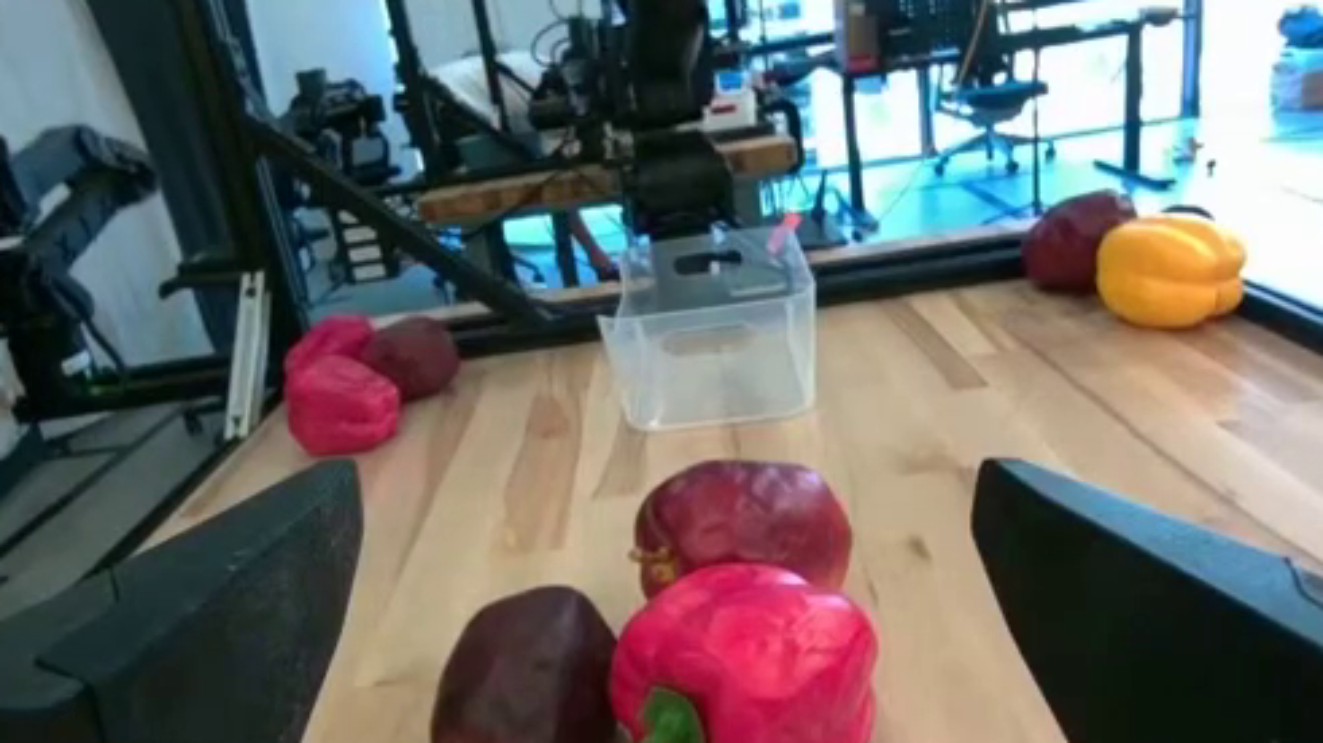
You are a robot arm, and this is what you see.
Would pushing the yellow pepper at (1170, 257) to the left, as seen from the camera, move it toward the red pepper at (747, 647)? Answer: Yes
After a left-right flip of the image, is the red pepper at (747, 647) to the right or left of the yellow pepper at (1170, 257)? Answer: Right
